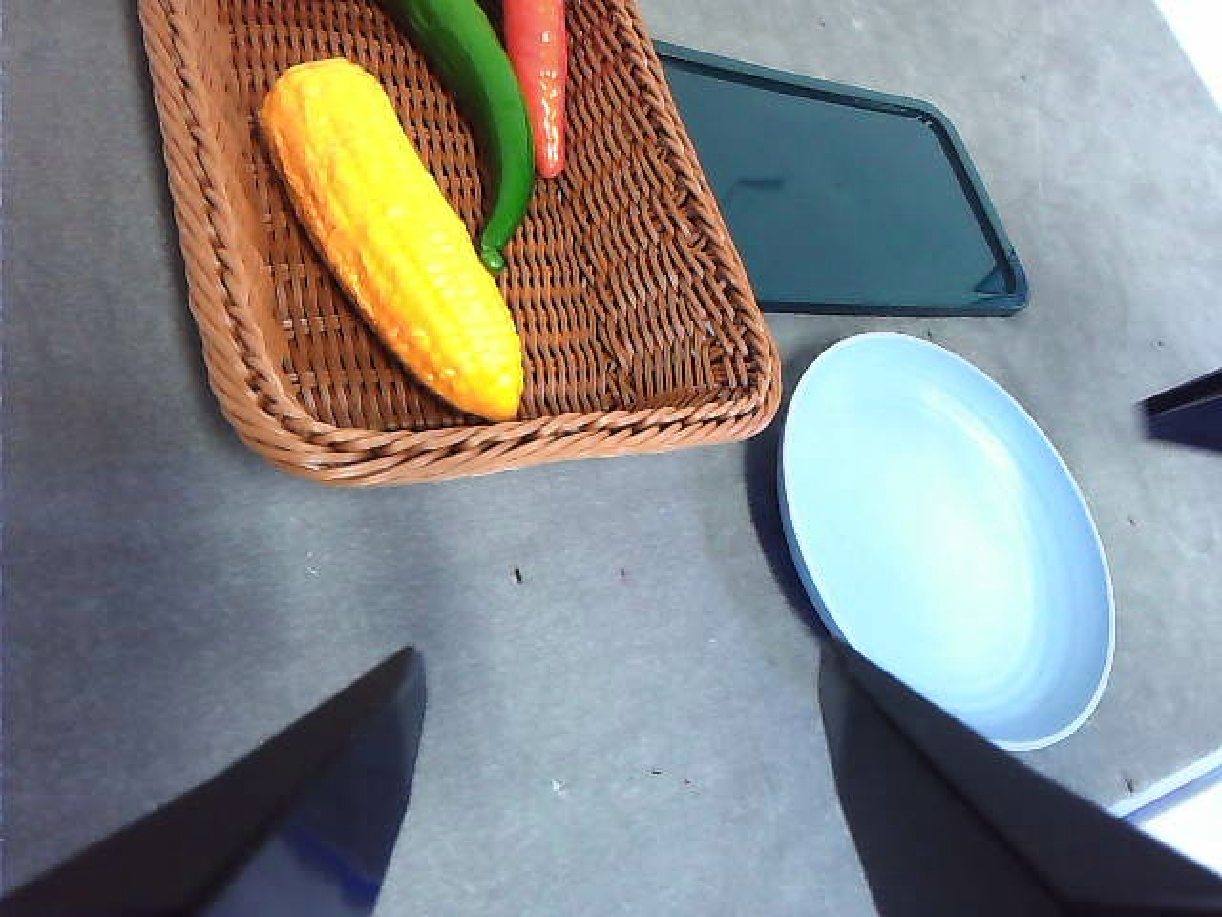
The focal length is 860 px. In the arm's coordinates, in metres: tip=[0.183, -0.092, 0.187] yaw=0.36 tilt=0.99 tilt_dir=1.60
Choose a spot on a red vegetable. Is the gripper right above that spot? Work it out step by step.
Red vegetable: pixel (539, 79)
Where the gripper would land: (371, 845)
Gap right in the image ≈ 0.015 m
Gap up in the image ≈ 0.292 m
Image right, in the arm's axes = (cos(yaw), sin(yaw)) = (cos(0.36), sin(0.36)) = (0.936, 0.352)
Image up, in the arm's axes = (-sin(yaw), cos(yaw)) = (-0.352, 0.936)
Move = gap right × image right + gap up × image up = 0.015 × (0.936, 0.352) + 0.292 × (-0.352, 0.936) = (-0.089, 0.279) m
Goal = tip + move = (0.183, -0.092) + (-0.089, 0.279) = (0.094, 0.187) m
Length of the move = √((-0.089)² + 0.279²) = 0.293 m
Lined up (within 0.02 m)? 0.293 ≥ 0.02, so no
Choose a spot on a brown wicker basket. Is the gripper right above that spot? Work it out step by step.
Brown wicker basket: pixel (231, 325)
Where the gripper would land: (371, 845)
Gap right in the image ≈ -0.069 m
Gap up in the image ≈ 0.114 m
Image right, in the arm's axes = (cos(yaw), sin(yaw)) = (cos(0.36), sin(0.36)) = (0.936, 0.352)
Image up, in the arm's axes = (-sin(yaw), cos(yaw)) = (-0.352, 0.936)
Move = gap right × image right + gap up × image up = -0.069 × (0.936, 0.352) + 0.114 × (-0.352, 0.936) = (-0.105, 0.082) m
Goal = tip + move = (0.183, -0.092) + (-0.105, 0.082) = (0.078, -0.010) m
Length of the move = √((-0.105)² + 0.082²) = 0.133 m
Lined up (within 0.02 m)? 0.133 ≥ 0.02, so no
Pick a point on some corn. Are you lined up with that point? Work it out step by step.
Corn: pixel (392, 234)
Where the gripper would land: (371, 845)
Gap right in the image ≈ -0.033 m, ignoring height (the point only appears right of the landing spot because of the viewpoint)
Gap up in the image ≈ 0.170 m
Image right, in the arm's axes = (cos(yaw), sin(yaw)) = (cos(0.36), sin(0.36)) = (0.936, 0.352)
Image up, in the arm's axes = (-sin(yaw), cos(yaw)) = (-0.352, 0.936)
Move = gap right × image right + gap up × image up = -0.033 × (0.936, 0.352) + 0.170 × (-0.352, 0.936) = (-0.091, 0.148) m
Goal = tip + move = (0.183, -0.092) + (-0.091, 0.148) = (0.092, 0.056) m
Length of the move = √((-0.091)² + 0.148²) = 0.174 m
Lined up (within 0.02 m)? 0.174 ≥ 0.02, so no
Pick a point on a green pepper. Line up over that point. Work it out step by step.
Green pepper: pixel (468, 98)
Where the gripper would land: (371, 845)
Gap right in the image ≈ -0.011 m, ignoring height (the point only appears right of the landing spot because of the viewpoint)
Gap up in the image ≈ 0.279 m
Image right, in the arm's axes = (cos(yaw), sin(yaw)) = (cos(0.36), sin(0.36)) = (0.936, 0.352)
Image up, in the arm's axes = (-sin(yaw), cos(yaw)) = (-0.352, 0.936)
Move = gap right × image right + gap up × image up = -0.011 × (0.936, 0.352) + 0.279 × (-0.352, 0.936) = (-0.109, 0.257) m
Goal = tip + move = (0.183, -0.092) + (-0.109, 0.257) = (0.074, 0.165) m
Length of the move = √((-0.109)² + 0.257²) = 0.279 m
Already lined up (within 0.02 m)? 0.279 ≥ 0.02, so no
